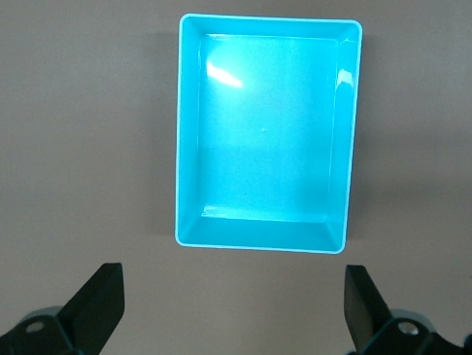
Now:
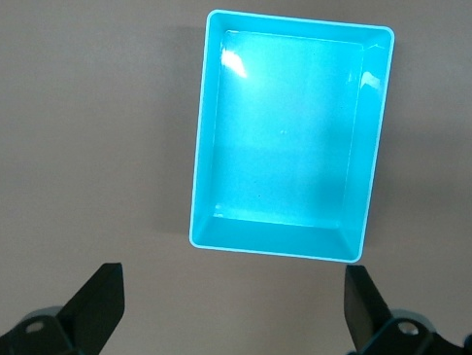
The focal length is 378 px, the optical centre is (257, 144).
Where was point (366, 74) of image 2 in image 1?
[342, 70]
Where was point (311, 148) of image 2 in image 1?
[293, 144]
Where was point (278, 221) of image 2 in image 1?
[265, 218]
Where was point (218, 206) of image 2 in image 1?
[206, 206]
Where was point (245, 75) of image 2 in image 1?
[224, 76]
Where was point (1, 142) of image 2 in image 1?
out of view
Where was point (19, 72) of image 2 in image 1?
[7, 85]
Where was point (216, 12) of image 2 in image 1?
[188, 16]
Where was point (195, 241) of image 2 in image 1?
[182, 240]
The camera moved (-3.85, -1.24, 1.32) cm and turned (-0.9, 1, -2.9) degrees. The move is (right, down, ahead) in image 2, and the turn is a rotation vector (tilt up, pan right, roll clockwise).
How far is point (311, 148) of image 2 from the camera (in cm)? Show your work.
In image 1: (293, 144)
Lens distortion: small
Without the rotation = (293, 144) rotated by (0.9, -1, 2.9) degrees = (286, 140)
Shift in x = 286 - 311 = -25 px
Pixels from centre = 286 - 257 = 29 px
Depth = (focal length · move right - pixels from centre · move ahead) / shift = (378 · (-3.85) - 29 · 1.32) / (-25) = (-1455.3 - 38.28) / (-25) = -1493.58 / (-25) = 59.7 cm
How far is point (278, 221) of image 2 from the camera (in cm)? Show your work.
In image 1: (265, 218)
Lens distortion: small
Without the rotation = (265, 218) rotated by (0.9, -1, 2.9) degrees = (255, 212)
Shift in x = 255 - 278 = -23 px
Pixels from centre = 255 - 257 = -2 px
Depth = (focal length · move right - pixels from centre · move ahead) / shift = (378 · (-3.85) - (-2) · 1.32) / (-23) = (-1455.3 - (-2.64)) / (-23) = -1452.66 / (-23) = 63.2 cm
